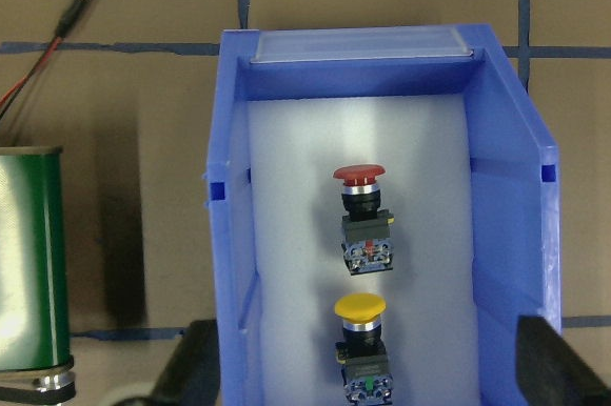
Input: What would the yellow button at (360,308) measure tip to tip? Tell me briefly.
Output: About 38 millimetres, I think.
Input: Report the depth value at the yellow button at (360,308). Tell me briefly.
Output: Somewhere near 362 millimetres.
